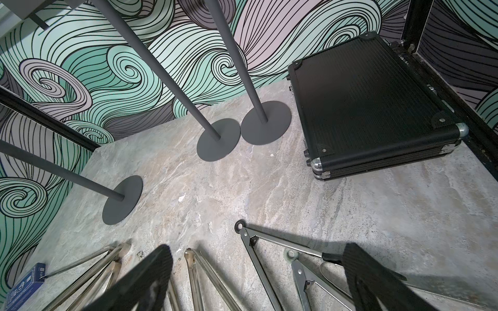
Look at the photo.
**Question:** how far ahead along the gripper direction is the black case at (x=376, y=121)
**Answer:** 0.22 meters

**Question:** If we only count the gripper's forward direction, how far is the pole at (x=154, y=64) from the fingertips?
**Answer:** 0.28 meters

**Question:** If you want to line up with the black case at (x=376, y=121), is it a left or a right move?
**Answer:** right

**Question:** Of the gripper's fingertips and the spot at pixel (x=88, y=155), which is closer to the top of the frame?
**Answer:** the spot at pixel (x=88, y=155)

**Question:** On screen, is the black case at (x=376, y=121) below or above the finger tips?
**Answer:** above

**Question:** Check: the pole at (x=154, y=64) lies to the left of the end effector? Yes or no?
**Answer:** yes

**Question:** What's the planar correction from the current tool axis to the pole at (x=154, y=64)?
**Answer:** 0.18 meters left / 0.08 meters up

